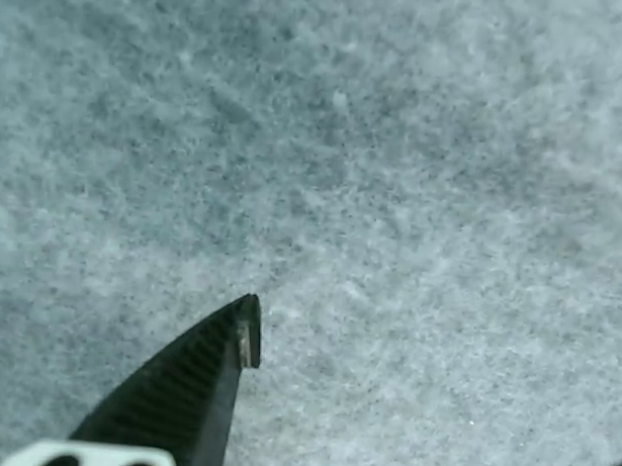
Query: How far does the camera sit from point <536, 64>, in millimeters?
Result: Its depth is about 129 mm.
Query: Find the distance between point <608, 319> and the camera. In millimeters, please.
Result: I'd estimate 153 mm.
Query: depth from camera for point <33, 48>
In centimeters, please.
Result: 11.5 cm.
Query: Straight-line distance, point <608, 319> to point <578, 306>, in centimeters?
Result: My estimate is 1.3 cm.
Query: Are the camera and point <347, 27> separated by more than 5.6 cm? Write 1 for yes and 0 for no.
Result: 1
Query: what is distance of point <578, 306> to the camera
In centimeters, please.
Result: I'd estimate 15.1 cm.
